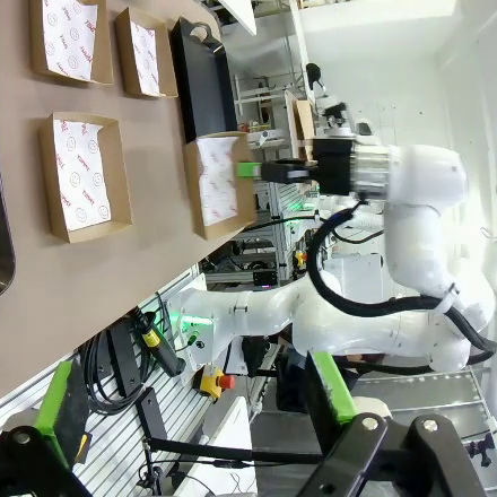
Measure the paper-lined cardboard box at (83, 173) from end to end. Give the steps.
Physical span ≈ 15.5 cm
Endpoints: (75, 113), (93, 237)
Span in the image = √((93 - 75)² + (237 - 113)²) = 125 px
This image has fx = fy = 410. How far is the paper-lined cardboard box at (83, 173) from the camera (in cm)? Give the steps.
Depth = focal length · physical span / span in the image = 410 · 15.5 / 125 = 50.8 cm
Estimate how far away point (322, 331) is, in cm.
84.6
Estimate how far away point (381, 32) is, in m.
3.557
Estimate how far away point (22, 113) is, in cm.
39.9
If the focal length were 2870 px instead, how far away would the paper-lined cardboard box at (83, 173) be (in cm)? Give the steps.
Depth = focal length · physical span / span in the image = 2870 · 15.5 / 125 = 355.9 cm
